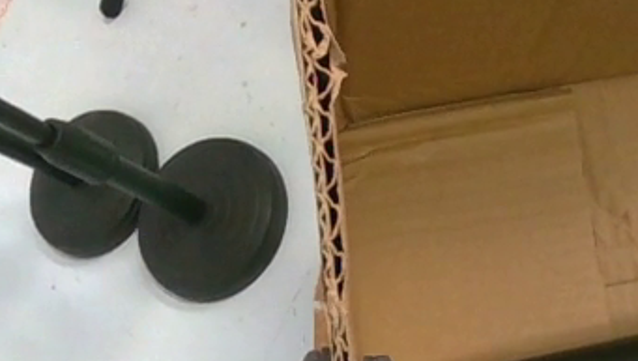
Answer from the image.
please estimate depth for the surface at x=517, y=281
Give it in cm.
30.9 centimetres
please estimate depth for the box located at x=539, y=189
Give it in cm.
31.5 centimetres
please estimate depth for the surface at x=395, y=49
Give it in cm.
26.8 centimetres
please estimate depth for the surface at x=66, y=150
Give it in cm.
42.0 centimetres
